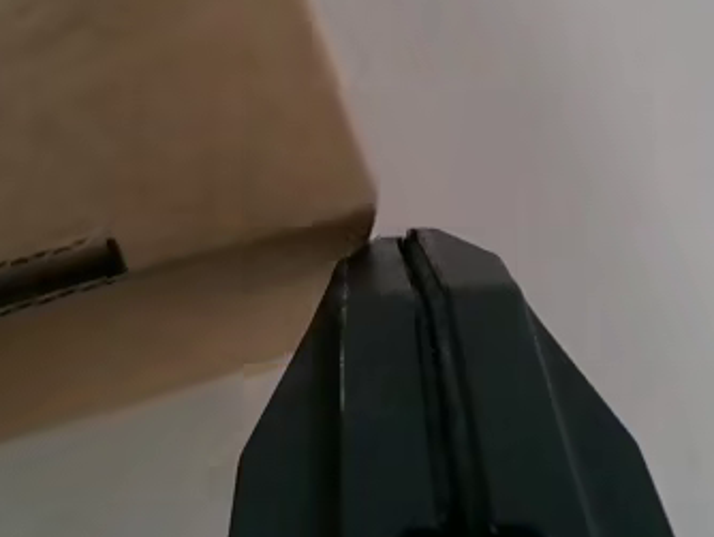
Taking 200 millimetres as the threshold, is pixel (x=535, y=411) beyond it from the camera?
no
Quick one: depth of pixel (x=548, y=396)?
6.7 centimetres
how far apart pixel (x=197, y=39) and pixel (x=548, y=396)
5.4 centimetres
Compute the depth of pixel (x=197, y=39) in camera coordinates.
9.2 centimetres
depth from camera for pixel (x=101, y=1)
9.2 centimetres
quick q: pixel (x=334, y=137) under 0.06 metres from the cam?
no
